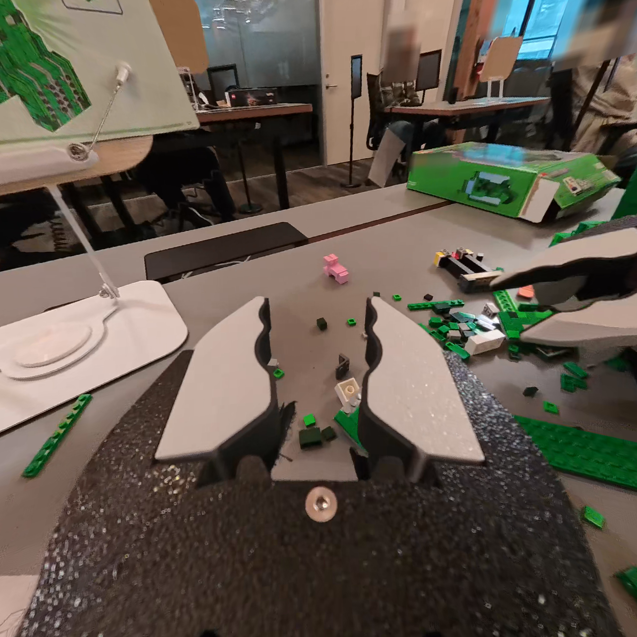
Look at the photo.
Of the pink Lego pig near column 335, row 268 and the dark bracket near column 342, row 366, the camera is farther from the pink Lego pig.
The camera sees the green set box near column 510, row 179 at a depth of 18.6 in.
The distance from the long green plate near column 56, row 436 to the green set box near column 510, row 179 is 27.1 in.
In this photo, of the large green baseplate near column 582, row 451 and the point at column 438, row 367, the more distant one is the large green baseplate near column 582, row 451.
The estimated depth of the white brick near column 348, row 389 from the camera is 8.6 in.
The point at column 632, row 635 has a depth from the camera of 4.9 in.
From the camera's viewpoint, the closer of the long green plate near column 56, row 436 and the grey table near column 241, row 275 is the long green plate.
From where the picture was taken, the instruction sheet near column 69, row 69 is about 8.1 in away.
